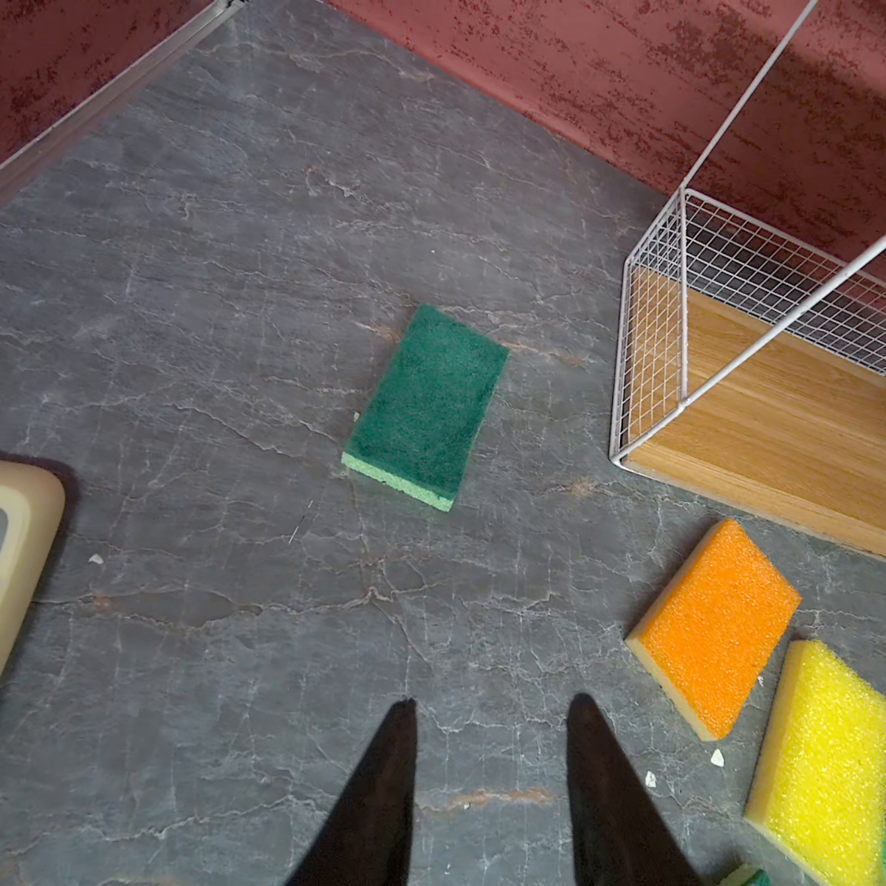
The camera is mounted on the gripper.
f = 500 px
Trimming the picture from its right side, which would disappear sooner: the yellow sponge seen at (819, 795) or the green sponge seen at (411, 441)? the yellow sponge
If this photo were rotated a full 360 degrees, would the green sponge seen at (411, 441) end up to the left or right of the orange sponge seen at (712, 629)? left
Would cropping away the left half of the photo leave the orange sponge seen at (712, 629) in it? yes
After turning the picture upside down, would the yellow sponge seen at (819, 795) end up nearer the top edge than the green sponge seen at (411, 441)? yes
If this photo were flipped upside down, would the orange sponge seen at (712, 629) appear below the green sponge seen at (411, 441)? no
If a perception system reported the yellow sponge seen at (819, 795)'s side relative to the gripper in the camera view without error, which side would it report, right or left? right
